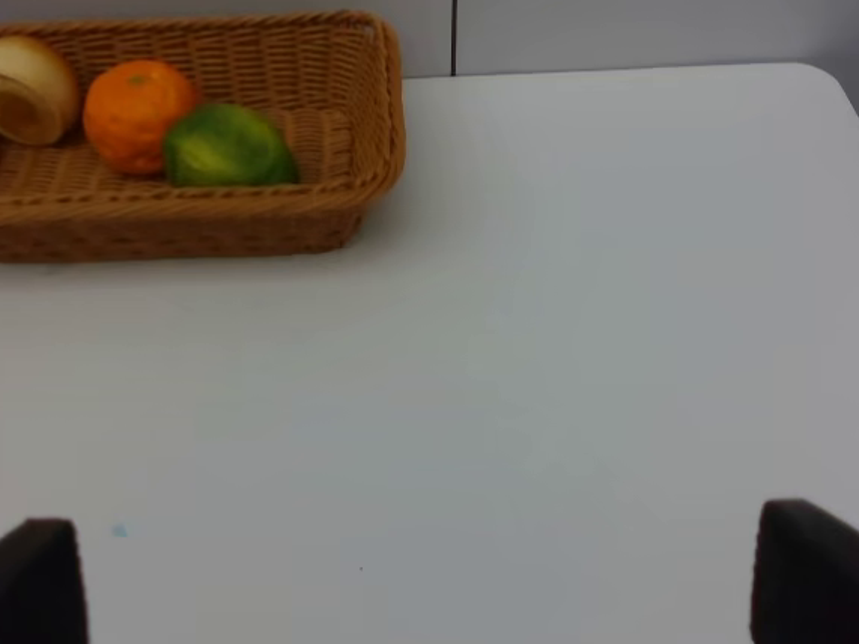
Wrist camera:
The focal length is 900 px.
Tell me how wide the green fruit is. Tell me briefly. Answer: Probably around 2.7 inches.
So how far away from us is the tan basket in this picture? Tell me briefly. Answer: It's roughly 19.2 inches from the lens.
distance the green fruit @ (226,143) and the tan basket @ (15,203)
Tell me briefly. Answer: They're about 4.6 inches apart.
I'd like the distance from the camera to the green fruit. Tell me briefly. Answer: Its depth is about 19.9 inches.
